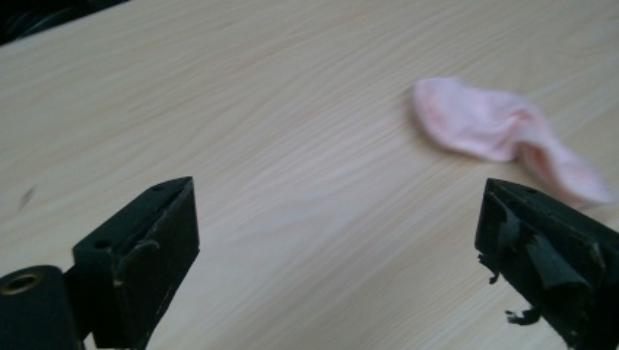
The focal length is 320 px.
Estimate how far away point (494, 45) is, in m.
0.308
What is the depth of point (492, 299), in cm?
19.3
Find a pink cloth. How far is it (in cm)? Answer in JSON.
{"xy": [482, 123], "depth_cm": 24.7}
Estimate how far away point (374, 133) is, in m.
0.261
